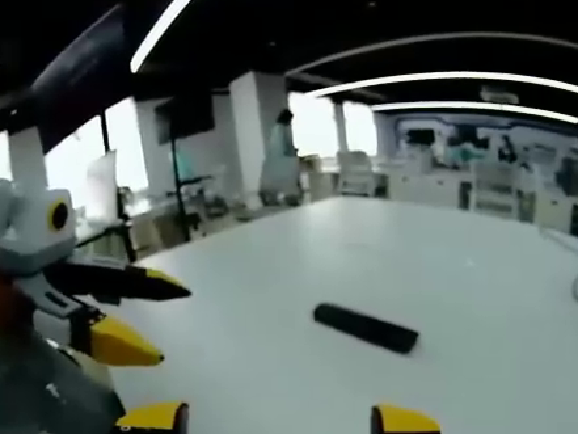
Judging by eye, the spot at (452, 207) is 7.0 feet from the camera.
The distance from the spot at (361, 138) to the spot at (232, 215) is 9.5 feet.
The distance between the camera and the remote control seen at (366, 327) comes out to 1.1 feet.
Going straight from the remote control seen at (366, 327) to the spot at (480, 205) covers 7.5 feet.
